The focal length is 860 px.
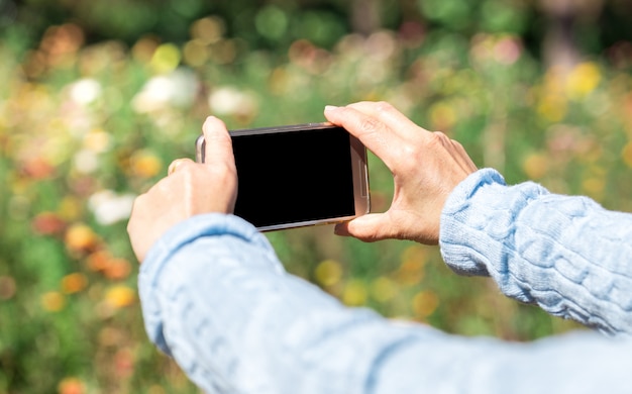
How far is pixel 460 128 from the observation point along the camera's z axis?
319cm

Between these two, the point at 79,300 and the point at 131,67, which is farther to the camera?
the point at 131,67

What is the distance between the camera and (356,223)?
1.28 meters

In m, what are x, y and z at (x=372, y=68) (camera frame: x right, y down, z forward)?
(0.28, -0.63, 4.20)

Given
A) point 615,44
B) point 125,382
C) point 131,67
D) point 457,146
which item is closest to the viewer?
point 457,146

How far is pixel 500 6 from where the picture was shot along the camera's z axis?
27.6 ft

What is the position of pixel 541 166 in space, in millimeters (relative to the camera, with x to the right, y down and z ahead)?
(780, -106, 2961)

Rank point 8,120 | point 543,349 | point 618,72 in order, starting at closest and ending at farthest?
1. point 543,349
2. point 8,120
3. point 618,72

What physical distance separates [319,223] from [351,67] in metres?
3.01

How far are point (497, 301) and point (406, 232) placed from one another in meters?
1.50

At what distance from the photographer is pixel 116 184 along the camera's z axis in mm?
2639

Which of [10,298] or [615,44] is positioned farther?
[615,44]

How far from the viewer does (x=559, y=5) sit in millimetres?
7562

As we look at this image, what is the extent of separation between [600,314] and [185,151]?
187 cm

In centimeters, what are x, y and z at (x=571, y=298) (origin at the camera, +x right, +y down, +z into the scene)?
(32, 13, 107)

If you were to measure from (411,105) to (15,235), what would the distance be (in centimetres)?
165

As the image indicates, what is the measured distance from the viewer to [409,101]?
3.53 metres

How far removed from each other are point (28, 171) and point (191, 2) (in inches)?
309

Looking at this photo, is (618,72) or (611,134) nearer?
(611,134)

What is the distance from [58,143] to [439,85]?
173cm

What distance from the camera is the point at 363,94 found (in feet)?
12.5

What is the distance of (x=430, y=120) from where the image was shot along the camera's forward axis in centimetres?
346

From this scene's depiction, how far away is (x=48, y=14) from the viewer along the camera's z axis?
9953mm
